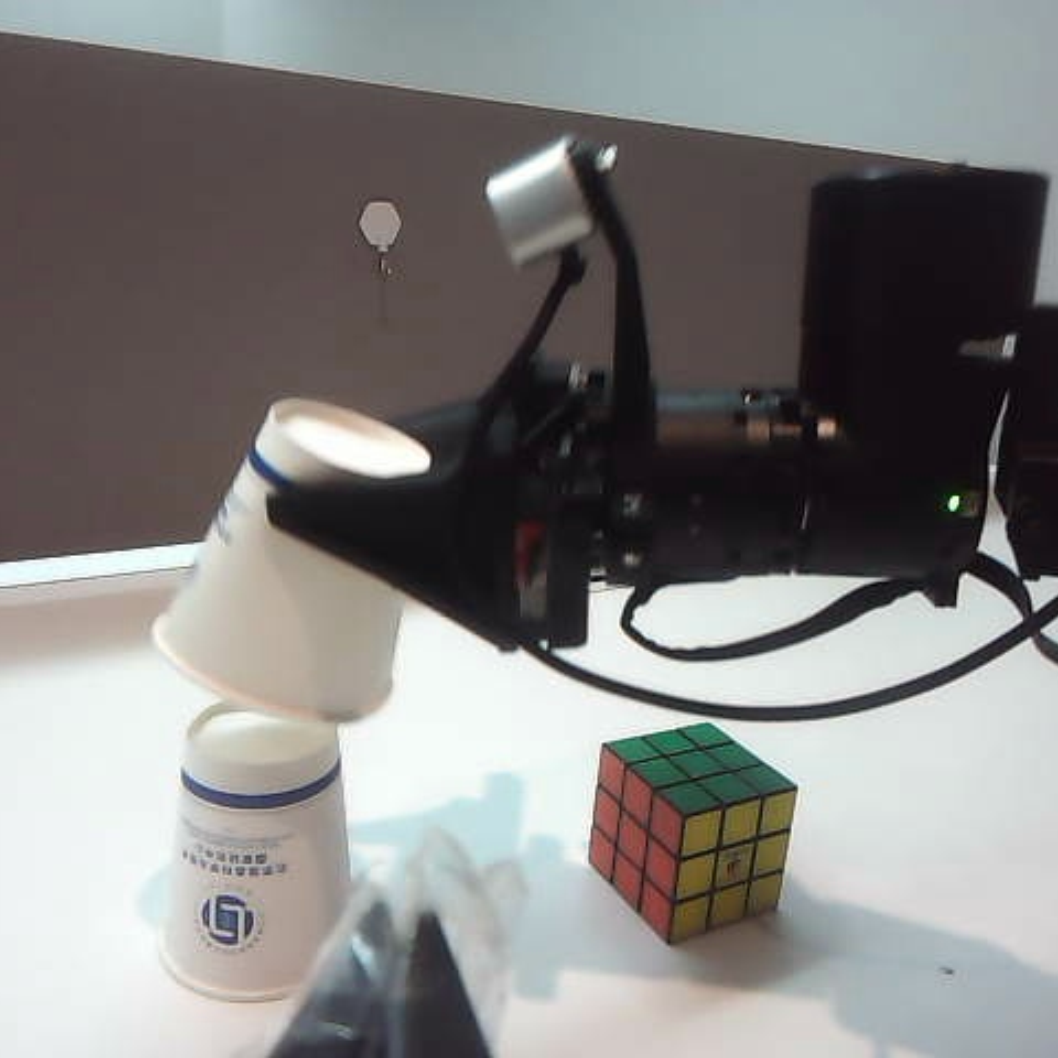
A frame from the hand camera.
[INFO] the puzzle cube span across: 7.6 centimeters
[INFO] depth to the puzzle cube: 37.2 centimeters
